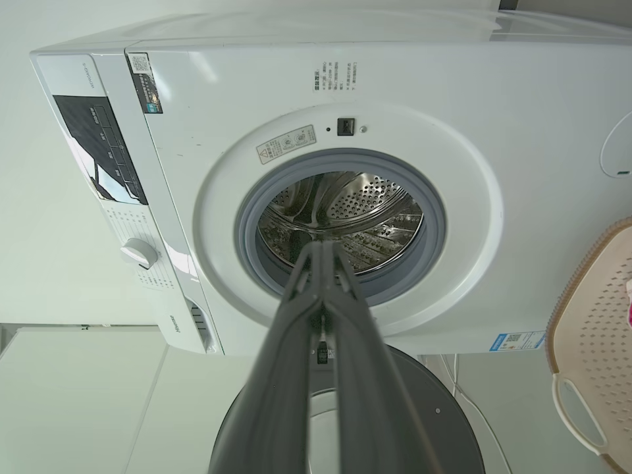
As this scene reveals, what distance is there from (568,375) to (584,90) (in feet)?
1.36

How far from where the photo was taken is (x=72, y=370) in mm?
1322

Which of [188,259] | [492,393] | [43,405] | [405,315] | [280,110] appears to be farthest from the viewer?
[43,405]

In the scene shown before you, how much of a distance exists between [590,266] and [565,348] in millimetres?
153

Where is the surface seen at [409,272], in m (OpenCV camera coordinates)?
(0.168, 0.064, 0.589)

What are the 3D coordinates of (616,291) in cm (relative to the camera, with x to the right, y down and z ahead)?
(44.0, 8.0, 46.2)

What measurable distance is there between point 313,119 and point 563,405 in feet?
1.77

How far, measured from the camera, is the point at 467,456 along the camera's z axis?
0.55 m

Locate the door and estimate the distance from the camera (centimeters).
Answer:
(426, 407), 57.8 centimeters

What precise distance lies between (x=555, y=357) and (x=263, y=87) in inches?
23.16

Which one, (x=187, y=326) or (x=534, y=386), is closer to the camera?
(x=187, y=326)

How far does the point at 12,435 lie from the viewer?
44.06 inches

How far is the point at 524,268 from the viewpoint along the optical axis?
21.68 inches

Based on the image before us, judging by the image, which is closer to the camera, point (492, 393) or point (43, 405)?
point (492, 393)

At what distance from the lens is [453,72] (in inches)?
13.92

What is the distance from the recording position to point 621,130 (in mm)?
399

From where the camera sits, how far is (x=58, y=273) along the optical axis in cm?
131.9

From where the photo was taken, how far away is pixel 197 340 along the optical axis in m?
0.69
